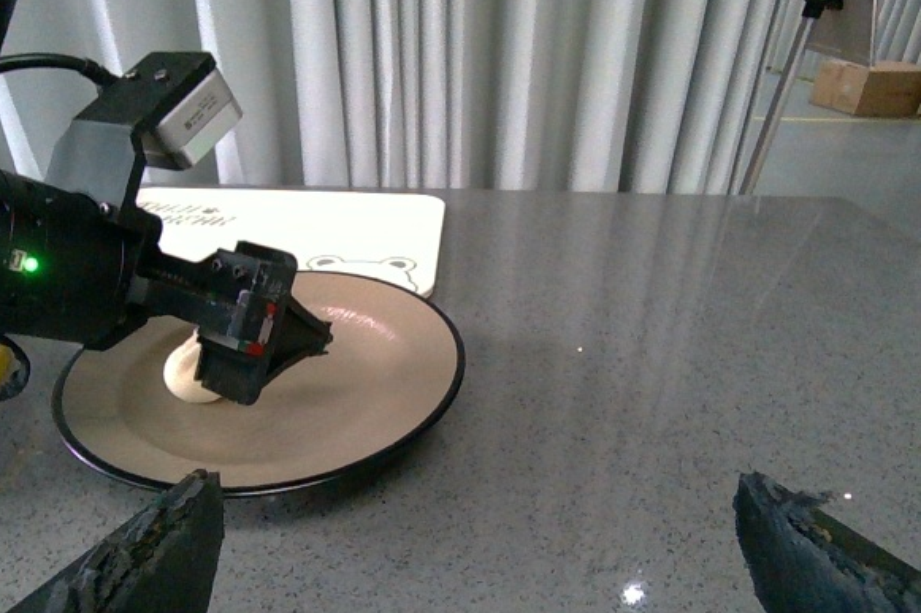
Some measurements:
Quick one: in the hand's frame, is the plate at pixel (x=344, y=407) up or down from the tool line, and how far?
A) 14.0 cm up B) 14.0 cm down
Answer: B)
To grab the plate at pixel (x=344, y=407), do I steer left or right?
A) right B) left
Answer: B)
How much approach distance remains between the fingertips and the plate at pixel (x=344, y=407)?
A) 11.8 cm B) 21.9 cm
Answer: B)
